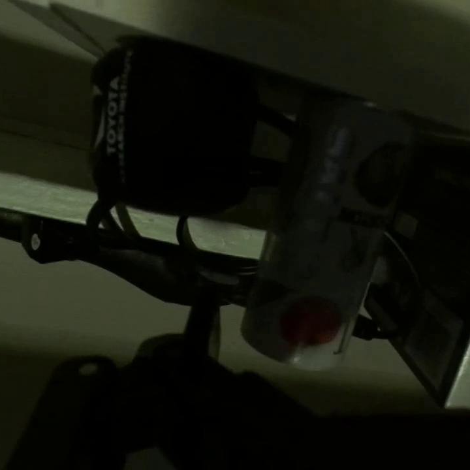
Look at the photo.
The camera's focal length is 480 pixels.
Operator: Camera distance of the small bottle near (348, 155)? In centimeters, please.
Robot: 14.7 cm
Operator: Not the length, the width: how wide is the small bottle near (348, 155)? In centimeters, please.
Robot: 3.6 cm
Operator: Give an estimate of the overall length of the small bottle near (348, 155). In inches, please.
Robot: 3.4 in
